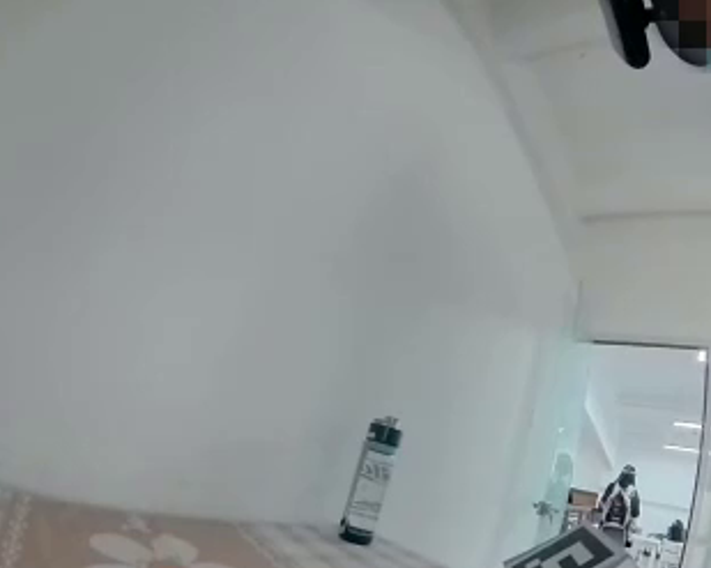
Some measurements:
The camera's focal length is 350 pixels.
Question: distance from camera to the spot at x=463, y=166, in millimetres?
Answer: 1117mm

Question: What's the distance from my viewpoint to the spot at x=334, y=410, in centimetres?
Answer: 67.4cm

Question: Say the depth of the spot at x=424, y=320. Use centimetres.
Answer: 90.5cm

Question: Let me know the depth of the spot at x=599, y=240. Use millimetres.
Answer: 2483mm

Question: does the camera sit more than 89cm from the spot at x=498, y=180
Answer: yes

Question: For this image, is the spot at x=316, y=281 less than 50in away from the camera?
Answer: yes

